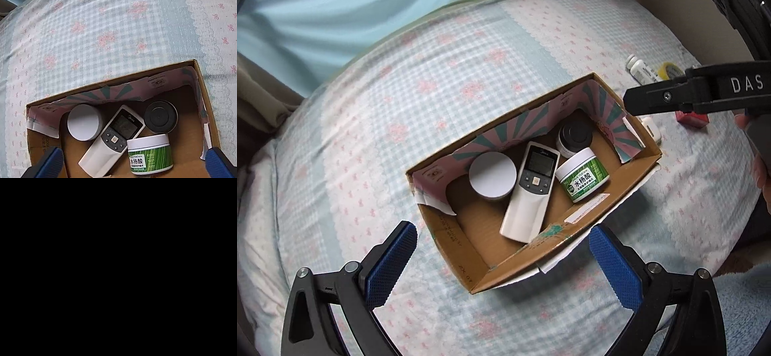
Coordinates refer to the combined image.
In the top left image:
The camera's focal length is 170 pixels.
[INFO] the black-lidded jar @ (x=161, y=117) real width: 50 mm
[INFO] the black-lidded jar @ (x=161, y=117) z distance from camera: 245 mm
